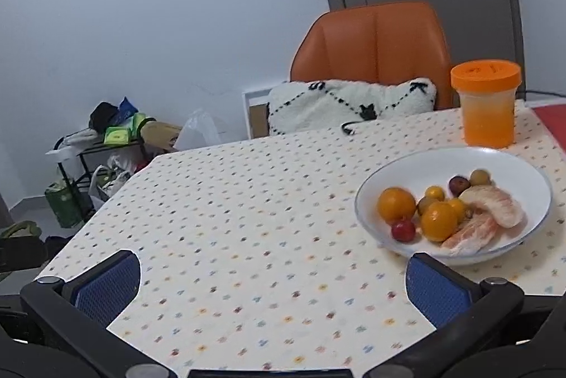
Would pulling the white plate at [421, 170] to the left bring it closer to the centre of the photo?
Yes.
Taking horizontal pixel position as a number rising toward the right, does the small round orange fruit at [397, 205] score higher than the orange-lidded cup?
No.
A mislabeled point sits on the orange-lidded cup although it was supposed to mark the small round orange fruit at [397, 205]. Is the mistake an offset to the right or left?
Right.
